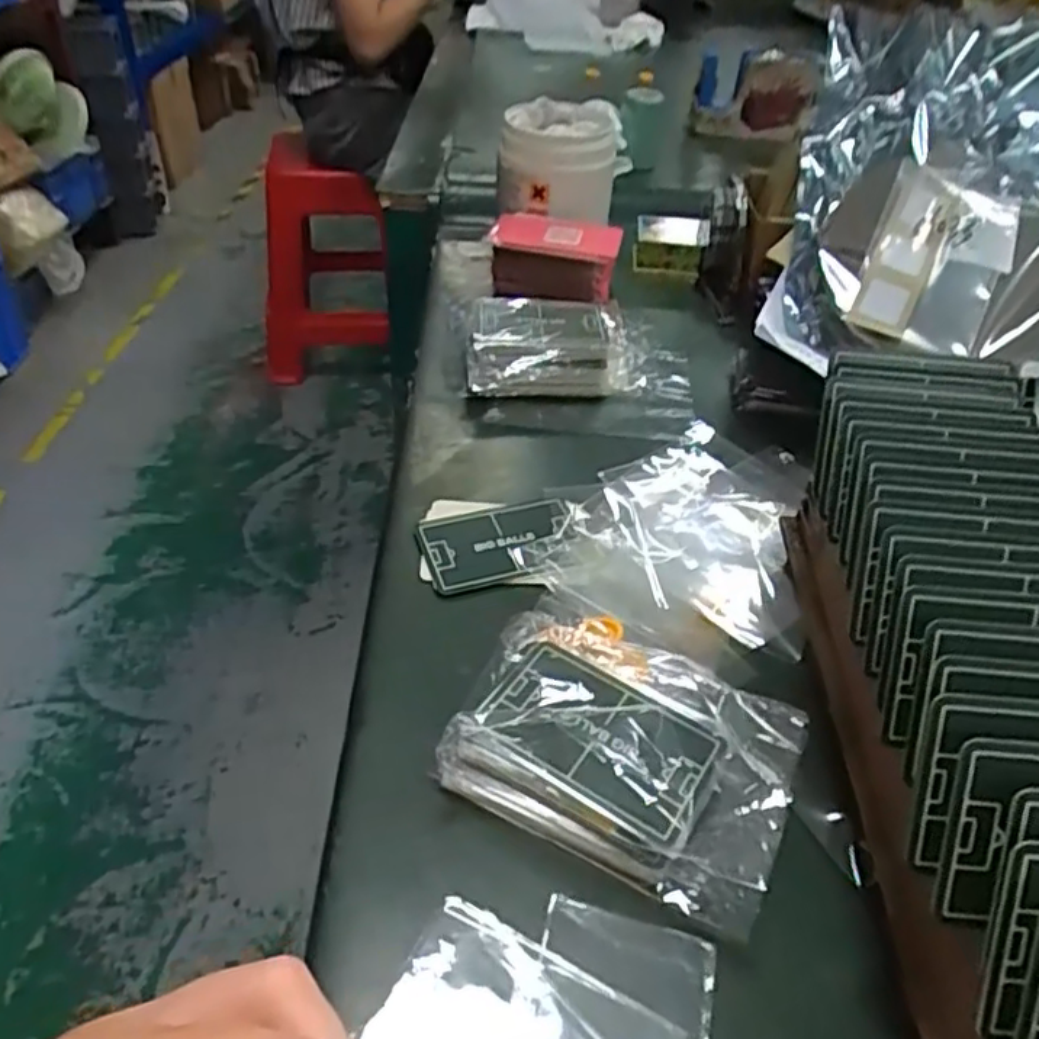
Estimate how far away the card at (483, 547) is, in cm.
42.2
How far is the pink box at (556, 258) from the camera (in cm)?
63.0
